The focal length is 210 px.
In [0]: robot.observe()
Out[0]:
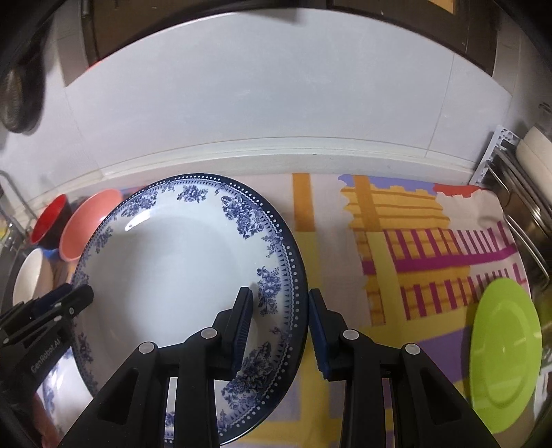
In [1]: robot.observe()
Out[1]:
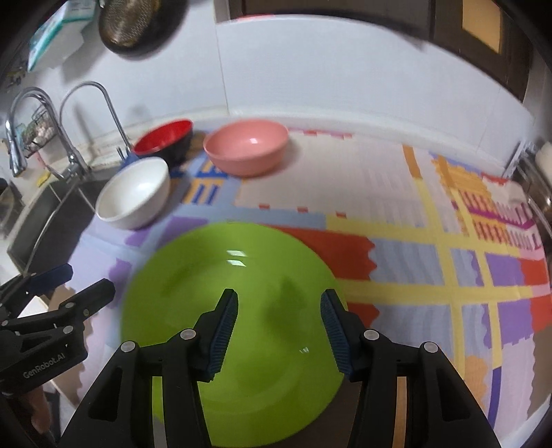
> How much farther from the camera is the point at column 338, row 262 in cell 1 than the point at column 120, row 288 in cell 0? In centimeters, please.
7.7cm
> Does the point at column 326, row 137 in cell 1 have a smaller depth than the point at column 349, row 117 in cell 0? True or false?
false
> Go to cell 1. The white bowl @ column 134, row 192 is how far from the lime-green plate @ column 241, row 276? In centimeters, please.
23.7cm
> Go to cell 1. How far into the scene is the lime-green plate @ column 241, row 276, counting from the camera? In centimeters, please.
20.5cm
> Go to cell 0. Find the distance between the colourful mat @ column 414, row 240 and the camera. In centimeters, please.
22.7cm
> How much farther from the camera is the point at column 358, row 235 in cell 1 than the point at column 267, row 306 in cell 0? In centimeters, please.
12.1cm
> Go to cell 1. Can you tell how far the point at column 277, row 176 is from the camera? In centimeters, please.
30.1cm
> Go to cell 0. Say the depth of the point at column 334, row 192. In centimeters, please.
26.9cm
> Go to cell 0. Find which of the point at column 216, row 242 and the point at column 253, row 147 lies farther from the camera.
the point at column 253, row 147
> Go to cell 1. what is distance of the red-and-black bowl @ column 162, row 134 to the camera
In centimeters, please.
33.6cm
